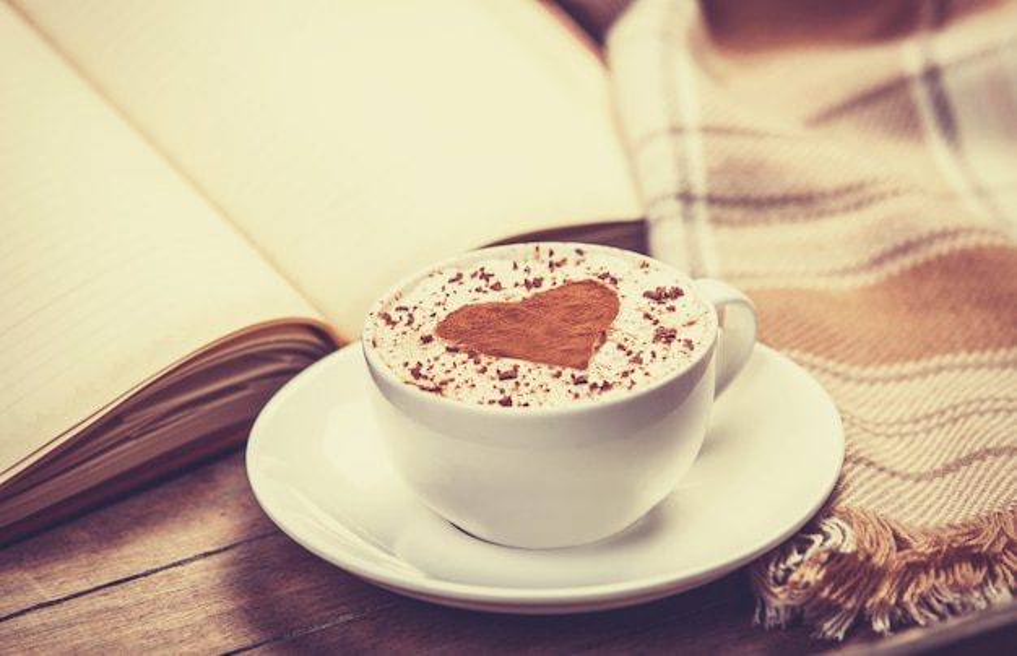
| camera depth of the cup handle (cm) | 45 |
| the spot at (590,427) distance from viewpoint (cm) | 38 |
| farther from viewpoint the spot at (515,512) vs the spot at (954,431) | spot at (954,431) |
